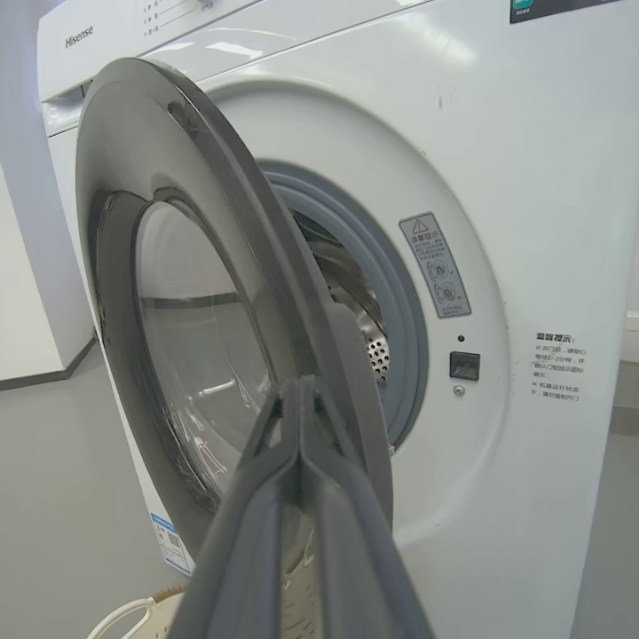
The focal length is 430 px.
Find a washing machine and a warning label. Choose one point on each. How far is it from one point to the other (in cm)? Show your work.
Washing machine: at (358, 162), depth ≈ 32.2 cm
Warning label: at (421, 229), depth ≈ 31.3 cm
Difference across the image ≈ 6.8 cm
Depth difference = 32.2 - 31.3 = 0.9 cm
Total distance = sqrt(difference across the image^2 + depth difference^2) = sqrt(6.8^2 + 0.9^2) = 6.9 cm
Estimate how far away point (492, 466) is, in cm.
32.5
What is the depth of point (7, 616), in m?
0.661
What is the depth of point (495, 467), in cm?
32.2
